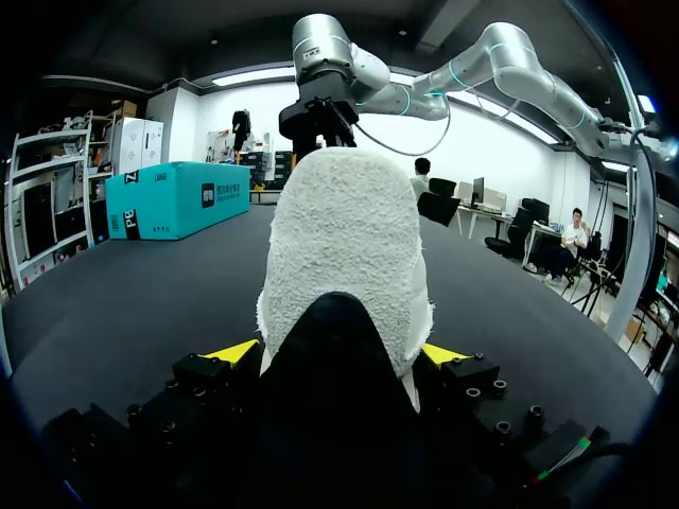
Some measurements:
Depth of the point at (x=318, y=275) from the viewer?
7.4 cm.

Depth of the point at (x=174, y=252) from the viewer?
29.8 cm.

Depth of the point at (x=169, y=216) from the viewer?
34.4 cm.

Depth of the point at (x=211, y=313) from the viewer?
17.0 cm.

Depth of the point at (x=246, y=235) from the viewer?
41.6 cm.

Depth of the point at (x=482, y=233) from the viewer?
305.3 cm.

